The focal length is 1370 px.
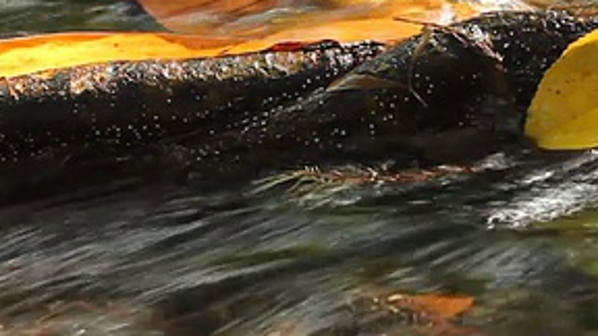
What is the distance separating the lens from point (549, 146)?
2595 millimetres

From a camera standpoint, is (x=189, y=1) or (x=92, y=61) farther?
(x=189, y=1)

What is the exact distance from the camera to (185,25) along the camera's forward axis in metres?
3.12

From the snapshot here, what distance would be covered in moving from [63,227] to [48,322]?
321 millimetres

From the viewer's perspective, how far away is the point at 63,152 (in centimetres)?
256

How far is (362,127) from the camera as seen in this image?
102 inches

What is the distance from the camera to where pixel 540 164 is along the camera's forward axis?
8.41 feet

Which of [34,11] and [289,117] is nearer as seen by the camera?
[289,117]

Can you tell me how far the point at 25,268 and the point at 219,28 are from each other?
0.91 m

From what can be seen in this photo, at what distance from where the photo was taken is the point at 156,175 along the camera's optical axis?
2.57 metres

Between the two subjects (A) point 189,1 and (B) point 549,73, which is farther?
(A) point 189,1

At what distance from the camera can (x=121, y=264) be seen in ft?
7.74

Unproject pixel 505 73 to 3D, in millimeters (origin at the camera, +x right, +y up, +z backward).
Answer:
(396, 182, -2608)

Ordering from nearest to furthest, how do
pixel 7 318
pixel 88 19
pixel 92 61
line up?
pixel 7 318 → pixel 92 61 → pixel 88 19

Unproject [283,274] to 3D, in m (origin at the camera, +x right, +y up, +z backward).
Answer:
(-0.02, -0.18, -2.27)

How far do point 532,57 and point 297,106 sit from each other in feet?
1.51

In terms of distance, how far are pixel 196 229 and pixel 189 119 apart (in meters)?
0.24

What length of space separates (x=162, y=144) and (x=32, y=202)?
0.84 ft

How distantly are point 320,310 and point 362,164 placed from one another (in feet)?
1.67

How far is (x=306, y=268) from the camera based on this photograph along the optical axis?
2272 mm

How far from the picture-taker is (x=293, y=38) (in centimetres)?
277

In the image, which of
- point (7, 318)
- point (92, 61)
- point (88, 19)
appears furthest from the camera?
point (88, 19)

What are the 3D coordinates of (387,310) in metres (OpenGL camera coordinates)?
(0.14, -0.22, -2.11)
